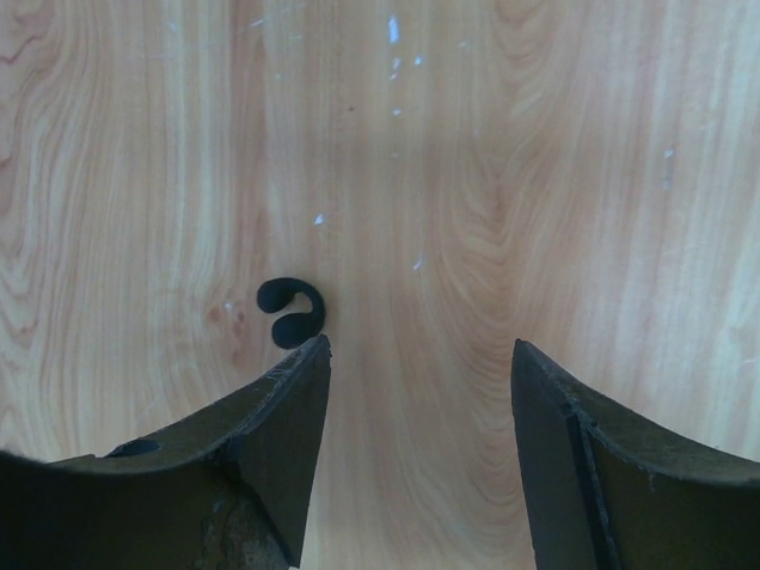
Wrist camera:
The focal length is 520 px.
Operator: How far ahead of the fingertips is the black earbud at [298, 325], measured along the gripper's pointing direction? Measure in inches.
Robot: about 1.2 inches
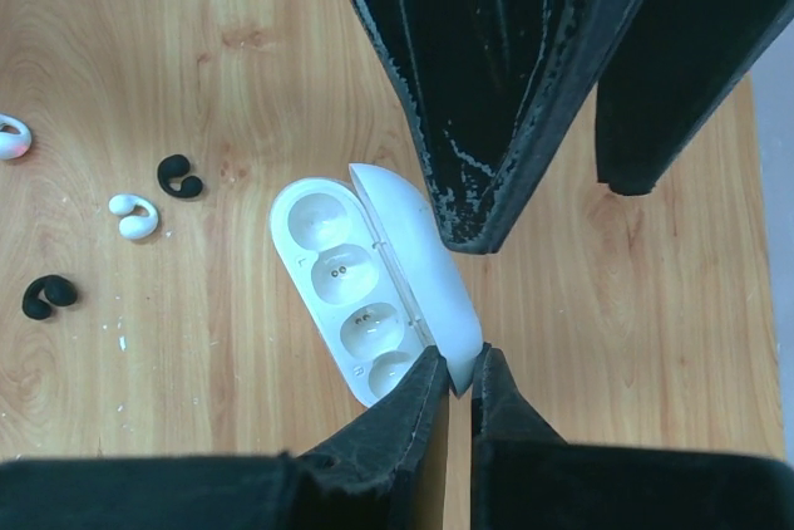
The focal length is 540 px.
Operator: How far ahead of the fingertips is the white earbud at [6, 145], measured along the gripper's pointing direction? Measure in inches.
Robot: about 6.9 inches
